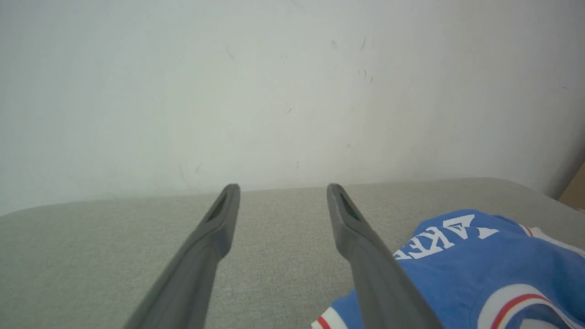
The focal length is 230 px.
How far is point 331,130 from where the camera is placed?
0.531 metres

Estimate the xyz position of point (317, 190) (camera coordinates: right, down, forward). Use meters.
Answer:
(0.046, 0.049, 0.426)

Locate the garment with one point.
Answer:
(480,264)

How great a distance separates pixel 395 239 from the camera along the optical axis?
29.7 cm

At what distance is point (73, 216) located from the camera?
32.4 centimetres

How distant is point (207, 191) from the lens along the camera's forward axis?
0.534 metres

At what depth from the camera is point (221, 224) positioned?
0.081m

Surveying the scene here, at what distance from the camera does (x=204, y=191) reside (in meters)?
0.534

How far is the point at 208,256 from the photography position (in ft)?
0.240

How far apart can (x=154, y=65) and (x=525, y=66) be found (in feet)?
2.922

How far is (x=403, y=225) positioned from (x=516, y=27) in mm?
600

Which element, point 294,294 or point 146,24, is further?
point 146,24

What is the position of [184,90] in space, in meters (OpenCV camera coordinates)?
(-0.208, -0.141, 0.428)

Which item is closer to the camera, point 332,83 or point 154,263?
point 154,263

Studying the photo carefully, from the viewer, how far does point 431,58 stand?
0.501 metres

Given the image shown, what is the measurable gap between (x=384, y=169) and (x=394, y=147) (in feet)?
0.211

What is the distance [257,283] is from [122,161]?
1.366 feet

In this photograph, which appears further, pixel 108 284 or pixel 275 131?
pixel 275 131
